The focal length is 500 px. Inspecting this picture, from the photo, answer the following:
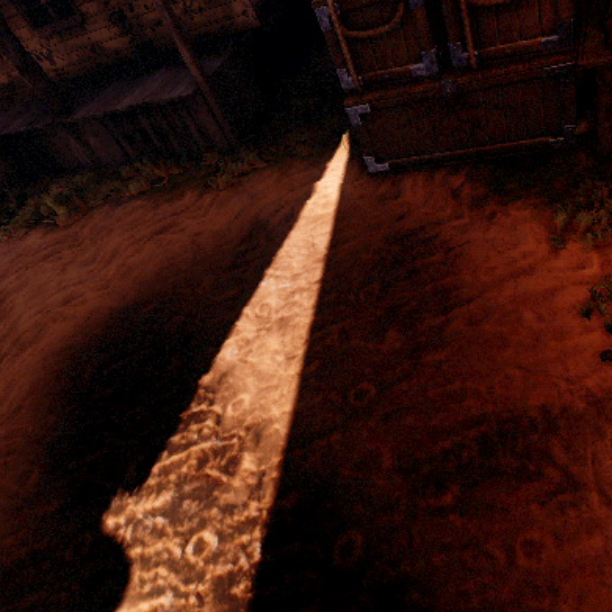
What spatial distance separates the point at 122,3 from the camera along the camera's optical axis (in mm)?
7964

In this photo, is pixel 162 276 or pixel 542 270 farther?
pixel 162 276

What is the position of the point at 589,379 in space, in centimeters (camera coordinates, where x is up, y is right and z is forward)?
(-44, 172, 300)

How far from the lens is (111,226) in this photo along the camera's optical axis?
22.9ft

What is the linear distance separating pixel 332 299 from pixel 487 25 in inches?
103

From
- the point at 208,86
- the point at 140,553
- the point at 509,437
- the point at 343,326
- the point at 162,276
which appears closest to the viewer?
the point at 509,437

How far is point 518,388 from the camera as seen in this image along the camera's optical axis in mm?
3142

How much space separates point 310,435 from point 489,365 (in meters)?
1.30

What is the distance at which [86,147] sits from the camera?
8220mm

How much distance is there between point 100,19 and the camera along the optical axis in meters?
8.40

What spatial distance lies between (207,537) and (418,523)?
1357mm

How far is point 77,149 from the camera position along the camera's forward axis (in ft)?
27.4

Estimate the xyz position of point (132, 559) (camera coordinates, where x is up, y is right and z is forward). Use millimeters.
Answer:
(-1632, -1119, 3457)

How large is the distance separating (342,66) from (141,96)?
12.1 ft

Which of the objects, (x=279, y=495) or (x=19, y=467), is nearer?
(x=279, y=495)

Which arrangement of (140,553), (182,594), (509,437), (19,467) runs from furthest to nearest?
(19,467)
(140,553)
(182,594)
(509,437)

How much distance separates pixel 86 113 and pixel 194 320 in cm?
466

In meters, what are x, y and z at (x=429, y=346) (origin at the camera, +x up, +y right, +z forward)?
(-0.28, 0.90, 3.62)

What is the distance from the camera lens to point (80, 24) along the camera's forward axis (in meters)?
8.60

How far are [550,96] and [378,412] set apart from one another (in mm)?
3066

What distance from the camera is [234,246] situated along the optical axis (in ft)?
17.9

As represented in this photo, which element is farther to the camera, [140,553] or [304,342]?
[304,342]

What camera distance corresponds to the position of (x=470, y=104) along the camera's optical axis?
4.37 metres
